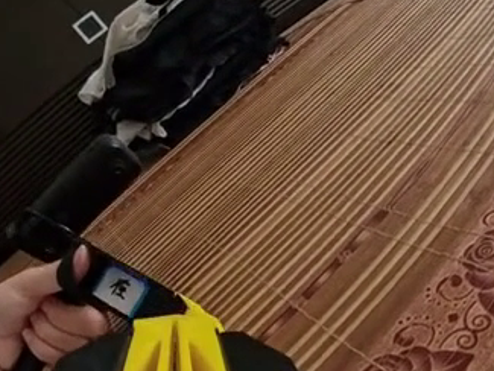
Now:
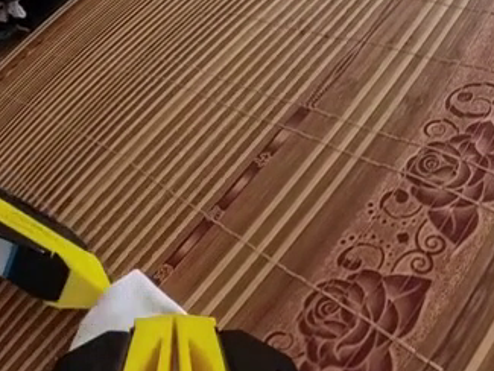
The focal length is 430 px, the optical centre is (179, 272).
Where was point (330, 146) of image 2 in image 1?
[401, 243]
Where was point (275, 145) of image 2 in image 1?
[356, 243]
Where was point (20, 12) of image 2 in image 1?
[162, 132]
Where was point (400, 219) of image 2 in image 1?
[452, 301]
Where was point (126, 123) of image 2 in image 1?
[240, 230]
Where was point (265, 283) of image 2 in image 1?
[330, 358]
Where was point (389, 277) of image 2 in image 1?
[437, 353]
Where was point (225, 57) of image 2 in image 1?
[325, 170]
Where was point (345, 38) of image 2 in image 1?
[425, 146]
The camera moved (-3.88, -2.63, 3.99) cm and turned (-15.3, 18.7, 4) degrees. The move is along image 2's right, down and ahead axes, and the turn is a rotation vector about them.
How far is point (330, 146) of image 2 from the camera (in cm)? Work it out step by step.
Match in image 1: (401, 243)
Lens distortion: too large to triangulate
Depth by eye ≈ 25.1 cm
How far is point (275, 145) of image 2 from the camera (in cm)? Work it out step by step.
Match in image 1: (356, 243)
Lens distortion: too large to triangulate
Depth by eye ≈ 27.4 cm
